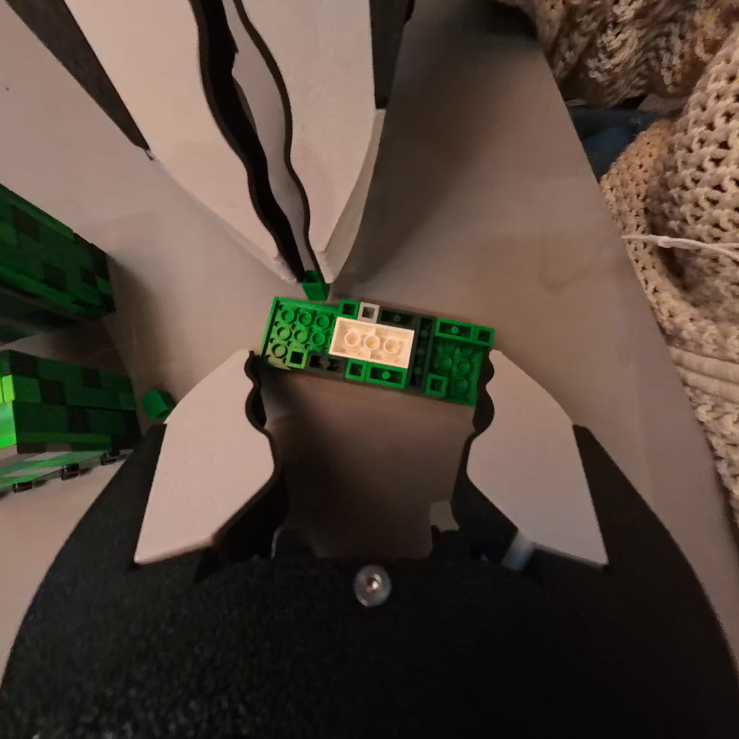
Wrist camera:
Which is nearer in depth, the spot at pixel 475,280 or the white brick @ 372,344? the white brick @ 372,344
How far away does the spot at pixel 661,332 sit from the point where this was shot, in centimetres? roughly 14.5 centimetres
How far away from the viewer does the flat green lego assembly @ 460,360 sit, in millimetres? roughly 133 millimetres
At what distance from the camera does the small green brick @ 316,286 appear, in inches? roughly 4.8 inches
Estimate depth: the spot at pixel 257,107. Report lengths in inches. roughly 6.6 inches
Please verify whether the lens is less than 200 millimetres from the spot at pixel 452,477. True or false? true
